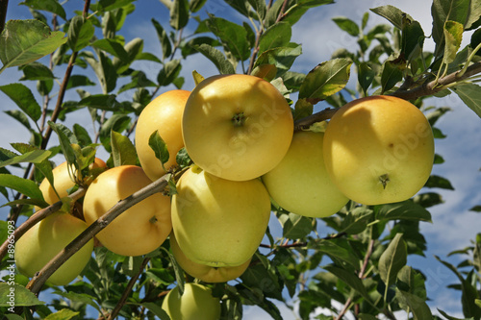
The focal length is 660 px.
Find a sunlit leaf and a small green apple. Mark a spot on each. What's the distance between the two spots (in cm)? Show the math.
Sunlit leaf: pixel (325, 80), depth ≈ 48.5 cm
Small green apple: pixel (304, 179), depth ≈ 46.6 cm
Offset in the image plane ≈ 7.5 cm
Depth offset = 48.5 - 46.6 = 1.9 cm
Distance = sqrt(offset in the image plane^2 + depth offset^2) = sqrt(7.5^2 + 1.9^2) = 7.7 cm
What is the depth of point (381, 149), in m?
0.43
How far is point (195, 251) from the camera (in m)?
0.47
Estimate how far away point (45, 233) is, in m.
0.55
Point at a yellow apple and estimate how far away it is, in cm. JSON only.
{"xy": [379, 150], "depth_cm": 43.0}
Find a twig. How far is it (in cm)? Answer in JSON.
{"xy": [95, 230], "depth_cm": 48.3}
